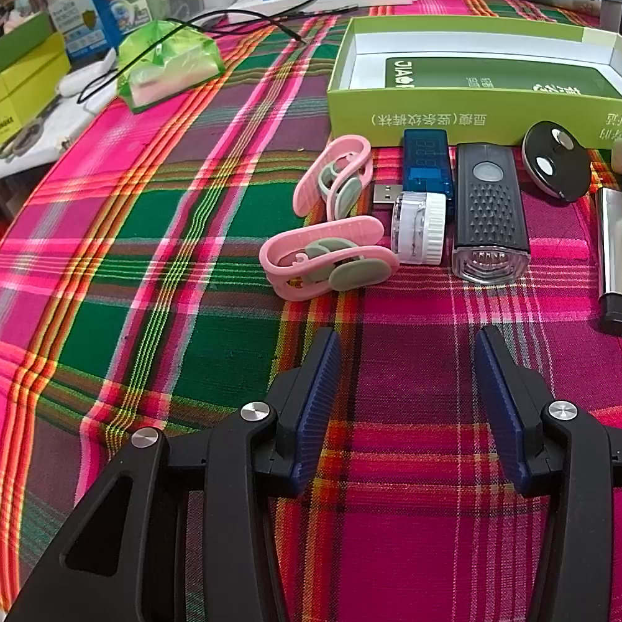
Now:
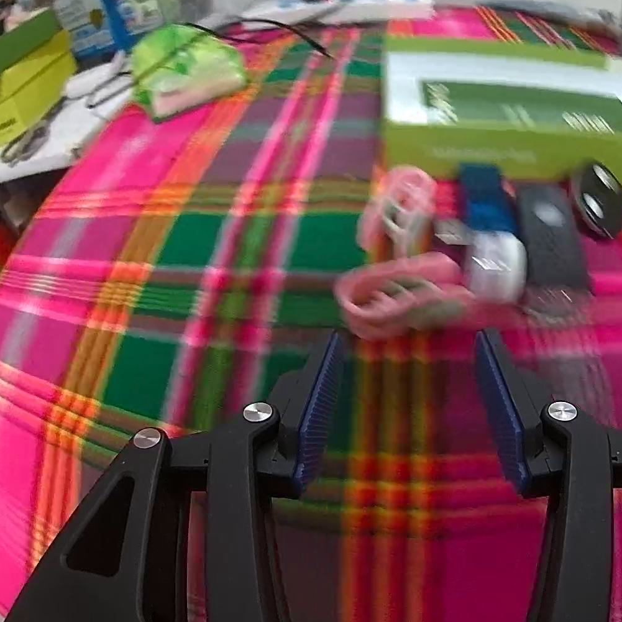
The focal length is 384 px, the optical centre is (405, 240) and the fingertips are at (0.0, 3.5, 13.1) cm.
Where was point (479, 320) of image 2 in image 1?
[406, 282]
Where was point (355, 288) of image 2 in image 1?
[278, 249]
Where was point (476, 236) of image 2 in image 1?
[404, 197]
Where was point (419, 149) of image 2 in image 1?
[367, 118]
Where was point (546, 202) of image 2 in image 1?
[487, 162]
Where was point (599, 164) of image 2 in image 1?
[557, 125]
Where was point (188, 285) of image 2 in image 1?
[143, 255]
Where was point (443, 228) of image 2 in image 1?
[381, 193]
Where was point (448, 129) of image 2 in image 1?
[395, 95]
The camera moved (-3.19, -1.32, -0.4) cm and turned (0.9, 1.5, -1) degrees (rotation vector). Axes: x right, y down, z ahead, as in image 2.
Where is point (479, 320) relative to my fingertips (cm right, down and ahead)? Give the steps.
Match in image 1: (406, 282)
Lens distortion: small
With the camera's turn undone = (406, 282) rotated by (-0.9, -1.5, 1) degrees = (395, 288)
Parallax in x = 395 - 479 = -84 px
Pixels from centre = 395 - 405 = -10 px
Depth = (focal length * move right - pixels from centre * move ahead) / parallax = (384 * (-3.19) - (-10) * (-0.4)) / (-84) = (-1224.96 - 4) / (-84) = -1228.96 / (-84) = 14.6 cm
Right of the camera = (x - centre x) * depth / focal length = (479 - 405) * 14.6 / 384 = 2.8 cm
Down from the camera = (y - centre y) * depth / focal length = (320 - 240) * 14.6 / 384 = 3.0 cm
From the fingertips = (right, down, depth) - fingertips = (2.8, 3.0, 14.6) - (0.0, 3.5, 13.1) = (2.8, -0.5, 1.5) cm
If I closed now, would that point be between the fingertips? maybe
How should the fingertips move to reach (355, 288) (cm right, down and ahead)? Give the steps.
Match in image 1: (278, 249)
Lens distortion: small
With the camera's turn undone = (278, 249) rotated by (-0.9, -1.5, 1) degrees = (266, 253)
Parallax in x = 266 - 355 = -89 px
Pixels from centre = 266 - 405 = -139 px
Depth = (focal length * move right - pixels from centre * move ahead) / parallax = (384 * (-3.19) - (-139) * (-0.4)) / (-89) = (-1224.96 - 55.6) / (-89) = -1280.56 / (-89) = 14.4 cm
Right of the camera = (x - centre x) * depth / focal length = (355 - 405) * 14.4 / 384 = -1.9 cm
Down from the camera = (y - centre y) * depth / focal length = (288 - 240) * 14.4 / 384 = 1.8 cm
From the fingertips = (right, down, depth) - fingertips = (-1.9, 1.8, 14.4) - (0.0, 3.5, 13.1) = (-1.9, -1.7, 1.3) cm
If I closed now, would that point be between the fingertips? no
